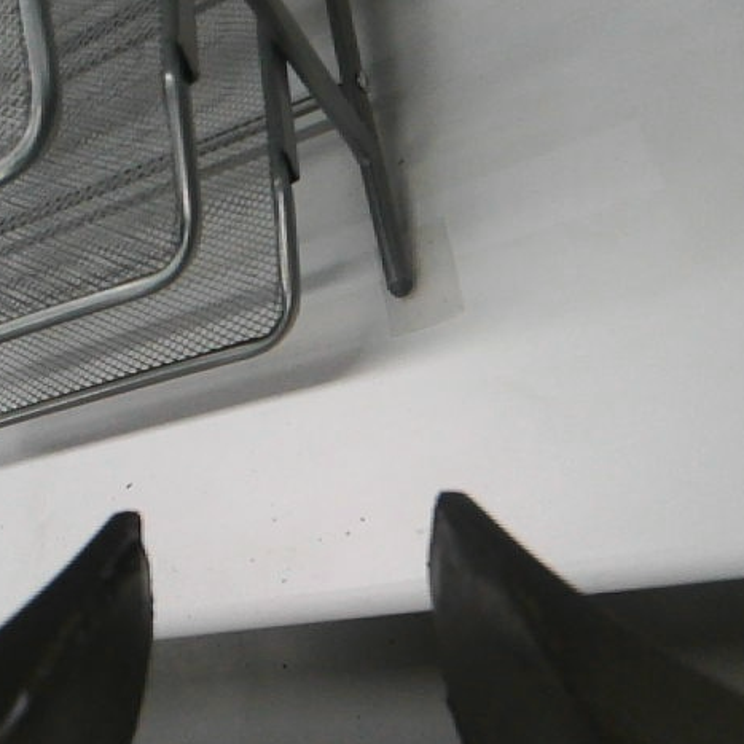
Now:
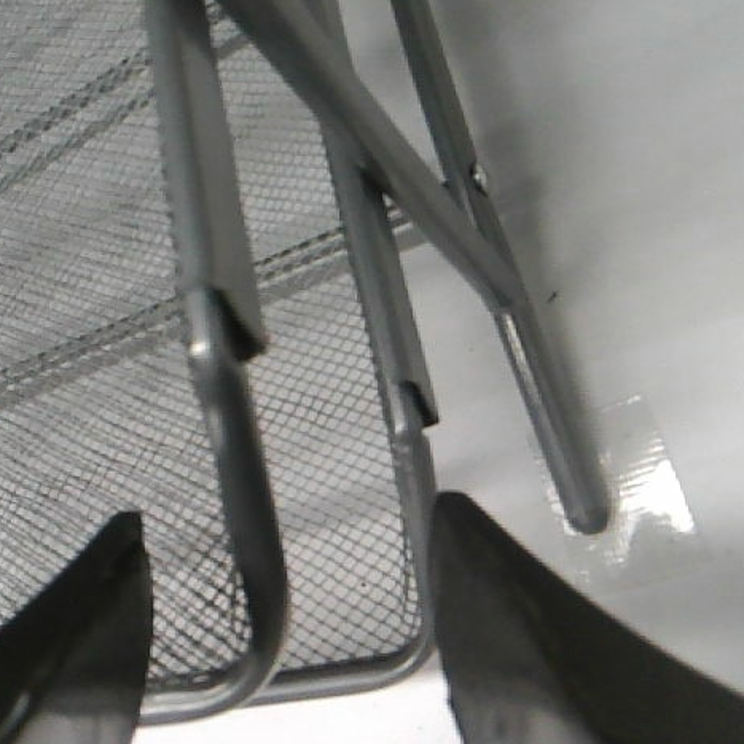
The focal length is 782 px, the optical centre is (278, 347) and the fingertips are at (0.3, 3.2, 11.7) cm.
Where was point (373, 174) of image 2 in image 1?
[280, 45]
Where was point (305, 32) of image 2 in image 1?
out of view
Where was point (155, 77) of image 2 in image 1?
out of view
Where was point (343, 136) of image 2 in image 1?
[263, 21]
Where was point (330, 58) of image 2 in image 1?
out of view
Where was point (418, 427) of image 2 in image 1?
[287, 183]
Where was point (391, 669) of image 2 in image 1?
[264, 340]
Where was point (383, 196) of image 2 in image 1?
[286, 63]
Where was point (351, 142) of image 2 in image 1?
[268, 25]
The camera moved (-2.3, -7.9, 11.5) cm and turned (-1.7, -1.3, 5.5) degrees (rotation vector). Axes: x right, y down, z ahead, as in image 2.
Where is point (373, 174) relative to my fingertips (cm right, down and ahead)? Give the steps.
In image 1: (280, 45)
Lens distortion: small
Without the rotation = (280, 45) rotated by (1.7, 1.3, -5.5) degrees = (267, 18)
Disparity in y = 18 - 174 = -156 px
Pixels from centre = 18 - 347 = -329 px
Depth = (focal length * move down - pixels from centre * move ahead) / disparity = (782 * (-7.9) - (-329) * 11.5) / (-156) = (-6177.8 - (-3783.5)) / (-156) = -2394.3 / (-156) = 15.3 cm
Right of the camera = (x - centre x) * depth / focal length = (373 - 278) * 15.3 / 782 = 1.9 cm
Down from the camera = (y - centre y) * depth / focal length = (174 - 347) * 15.3 / 782 = -3.4 cm
Offset = (right, down, depth) - fingertips = (1.9, -3.4, 15.3) - (0.3, 3.2, 11.7) = (1.6, -6.6, 3.6) cm
Would the fingertips close on that exact spot? no
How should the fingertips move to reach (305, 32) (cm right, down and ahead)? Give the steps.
In image 1: out of view, so can't triangulate
Estimated depth: about 12.5 cm
Right of the camera = (x - centre x) * depth / focal length = (305 - 278) * 12.5 / 782 = 0.4 cm
Down from the camera = (y - centre y) * depth / focal length = (32 - 347) * 12.5 / 782 = -5.0 cm
Offset = (right, down, depth) - fingertips = (0.4, -5.0, 12.5) - (0.3, 3.2, 11.7) = (0.1, -8.2, 0.8) cm
Would the fingertips close on that exact spot? no
